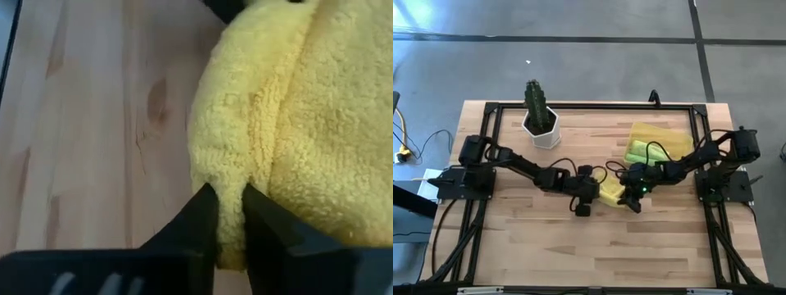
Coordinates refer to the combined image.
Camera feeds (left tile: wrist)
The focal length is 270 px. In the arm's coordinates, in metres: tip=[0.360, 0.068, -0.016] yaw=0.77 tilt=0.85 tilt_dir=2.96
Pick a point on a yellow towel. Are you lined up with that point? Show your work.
Yellow towel: at (348, 123)
Spot straight below the gripper: (230, 193)
Error right in the picture ≈ 0.046 m
Error up in the picture ≈ 0.025 m
Picture right, in the arm's axes = (cos(yaw), sin(yaw)) = (cos(0.77), sin(0.77)) = (0.718, 0.696)
Picture up, in the arm's axes = (-sin(yaw), cos(yaw)) = (-0.696, 0.718)
Move = error right × picture right + error up × picture up = 0.046 × (0.718, 0.696) + 0.025 × (-0.696, 0.718) = (0.016, 0.050) m
Goal = tip + move = (0.360, 0.068) + (0.016, 0.050) = (0.376, 0.118) m
Distance to move = √(0.016² + 0.050²) = 0.052 m
Lined up (within 0.02 m)? 0.052 ≥ 0.02, so no
